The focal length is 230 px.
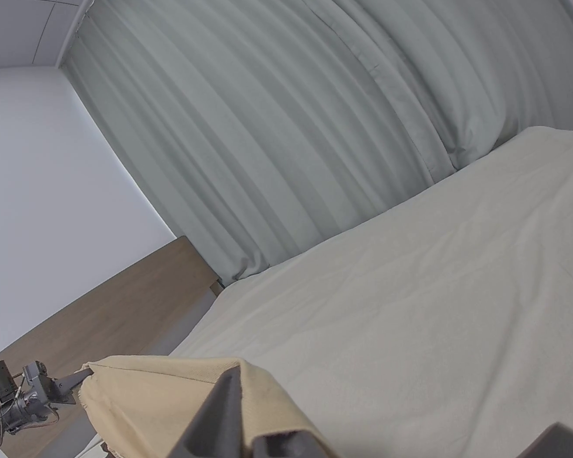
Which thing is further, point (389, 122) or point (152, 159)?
point (152, 159)

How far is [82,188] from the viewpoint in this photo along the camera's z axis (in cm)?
103.6

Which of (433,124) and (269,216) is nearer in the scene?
(433,124)

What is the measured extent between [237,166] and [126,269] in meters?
0.830

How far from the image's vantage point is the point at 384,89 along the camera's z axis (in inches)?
34.12

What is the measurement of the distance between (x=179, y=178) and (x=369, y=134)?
1076 millimetres

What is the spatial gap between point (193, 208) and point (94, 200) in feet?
2.104

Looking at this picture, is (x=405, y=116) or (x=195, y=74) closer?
(x=405, y=116)

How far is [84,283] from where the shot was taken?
0.832 meters

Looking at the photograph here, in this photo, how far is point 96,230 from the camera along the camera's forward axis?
1.014 meters

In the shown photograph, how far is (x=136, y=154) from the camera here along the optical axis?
1.270 meters

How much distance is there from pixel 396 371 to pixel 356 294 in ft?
0.936

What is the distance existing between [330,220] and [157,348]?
1.106 metres

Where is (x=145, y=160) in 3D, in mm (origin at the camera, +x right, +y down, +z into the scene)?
(-901, -470, 1278)

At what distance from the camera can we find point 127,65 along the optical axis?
1064 millimetres

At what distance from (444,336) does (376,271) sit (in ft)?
1.058

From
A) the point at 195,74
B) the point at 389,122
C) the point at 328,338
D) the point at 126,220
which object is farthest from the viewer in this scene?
the point at 126,220

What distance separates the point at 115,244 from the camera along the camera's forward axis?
1076 millimetres

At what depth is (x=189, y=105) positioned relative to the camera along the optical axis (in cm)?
112.1

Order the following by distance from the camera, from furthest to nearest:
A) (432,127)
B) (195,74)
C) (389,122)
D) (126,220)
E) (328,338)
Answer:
(126,220), (195,74), (389,122), (432,127), (328,338)

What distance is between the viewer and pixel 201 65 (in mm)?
1038

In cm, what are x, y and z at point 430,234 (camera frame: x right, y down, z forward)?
(42.5, 0.9, 62.5)

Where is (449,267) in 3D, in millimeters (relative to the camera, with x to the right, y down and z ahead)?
(365, 77, 450)
